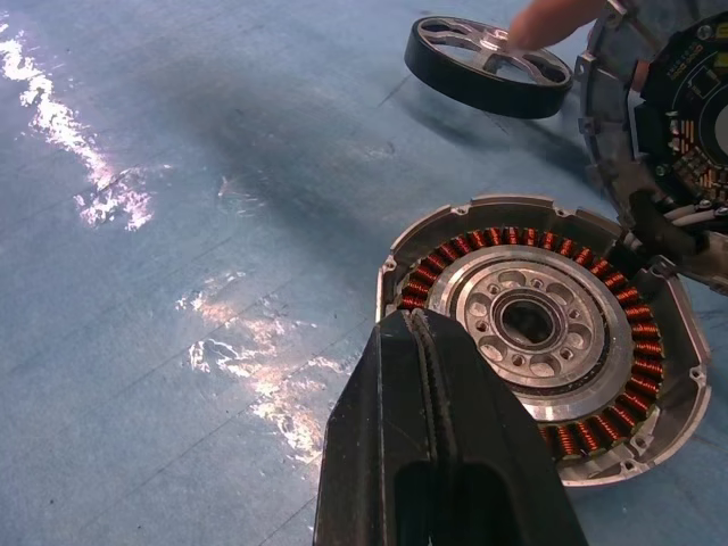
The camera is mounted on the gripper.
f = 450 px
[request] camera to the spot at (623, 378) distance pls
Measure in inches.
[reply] ~5.2 inches.
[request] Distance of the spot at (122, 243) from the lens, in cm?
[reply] ~19.5 centimetres.
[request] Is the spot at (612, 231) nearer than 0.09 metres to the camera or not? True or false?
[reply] False.
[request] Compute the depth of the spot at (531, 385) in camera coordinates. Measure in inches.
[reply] ~5.2 inches.
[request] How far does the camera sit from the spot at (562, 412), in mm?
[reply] ~128 millimetres.
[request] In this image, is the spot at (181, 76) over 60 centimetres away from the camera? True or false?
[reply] False.
